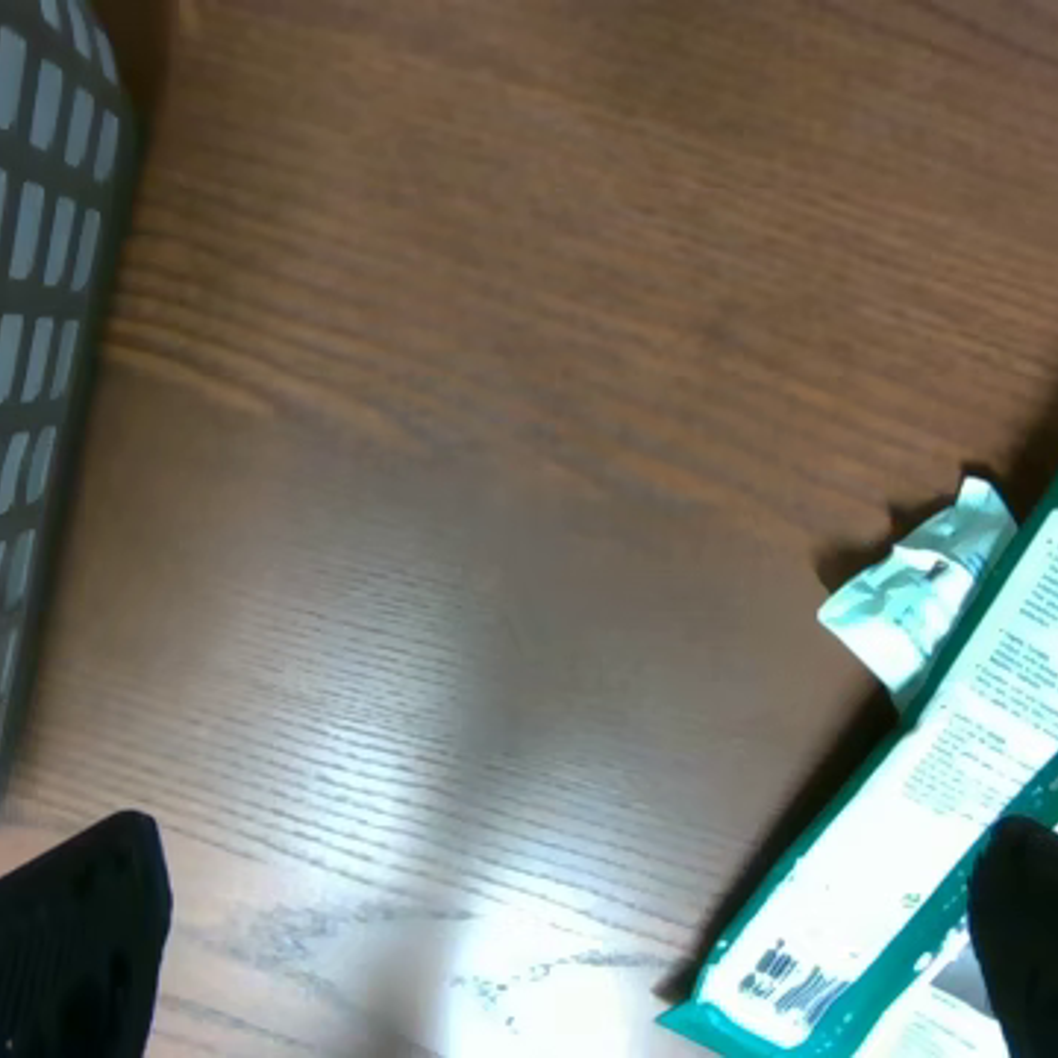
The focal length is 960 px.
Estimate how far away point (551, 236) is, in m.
0.361
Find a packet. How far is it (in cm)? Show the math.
Pixel: (891, 612)
Endpoints: (861, 657), (1012, 522)
Size in the image = sqrt((1012 - 861)^2 + (657 - 522)^2) = 203 px
Physical size: about 7.6 cm
Depth = focal length * physical size / size in the image = 960 * 7.6 / 203 = 35.9 cm
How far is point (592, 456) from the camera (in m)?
0.373
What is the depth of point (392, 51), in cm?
35.2
